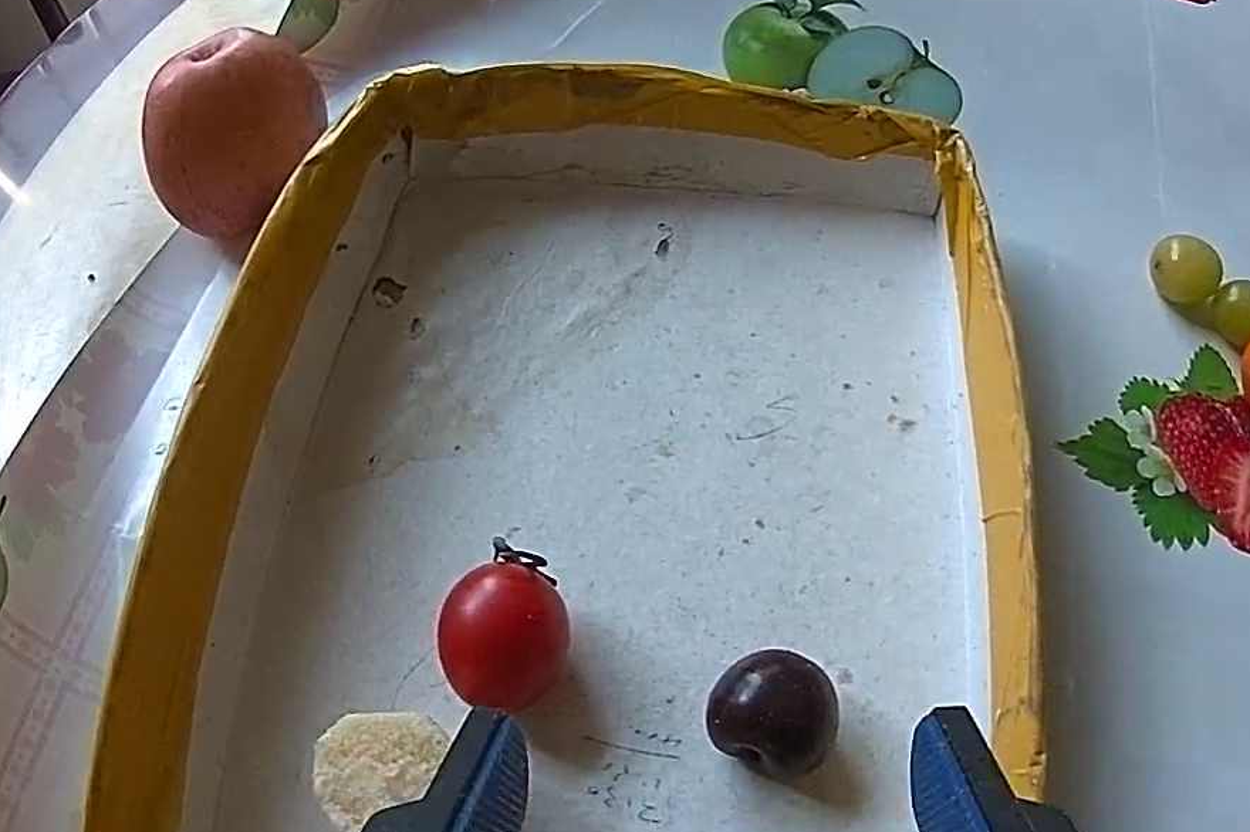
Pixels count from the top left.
(1) If a finger tracing straight across the picture must touch the apple-like fruit located at (235, 111) before the red cherry tomato located at (503, 624), does it start from the left or right?
a: right
b: left
Solution: b
(2) Looking at this photo's reflection in a mirror, which side of the picture is the apple-like fruit located at (235, 111) on, right or left?
a: left
b: right
Solution: b
